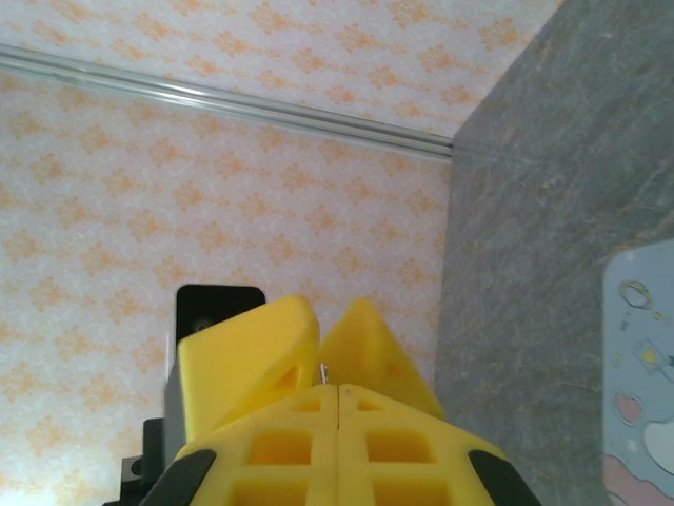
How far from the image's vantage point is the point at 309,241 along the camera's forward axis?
2.492 feet

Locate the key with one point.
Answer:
(323, 370)

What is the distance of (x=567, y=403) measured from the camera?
1.134ft

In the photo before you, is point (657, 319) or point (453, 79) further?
point (453, 79)

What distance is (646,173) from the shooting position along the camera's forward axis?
0.305m

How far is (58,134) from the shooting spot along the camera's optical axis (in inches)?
29.12

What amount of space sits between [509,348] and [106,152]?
73.6 cm

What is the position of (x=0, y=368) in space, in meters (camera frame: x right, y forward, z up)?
(-0.545, 0.653, -0.190)

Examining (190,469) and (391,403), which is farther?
(391,403)

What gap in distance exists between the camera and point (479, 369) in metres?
0.507

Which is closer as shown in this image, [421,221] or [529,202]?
[529,202]

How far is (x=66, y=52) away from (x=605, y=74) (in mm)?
829

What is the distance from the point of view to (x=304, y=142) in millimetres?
799

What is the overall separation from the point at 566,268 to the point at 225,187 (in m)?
0.584

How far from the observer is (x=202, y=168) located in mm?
762

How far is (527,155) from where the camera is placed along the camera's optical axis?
48.5 centimetres

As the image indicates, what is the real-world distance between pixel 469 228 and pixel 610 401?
16.76 inches

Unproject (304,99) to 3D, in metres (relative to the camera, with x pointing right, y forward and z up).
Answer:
(-0.067, 0.761, 0.277)
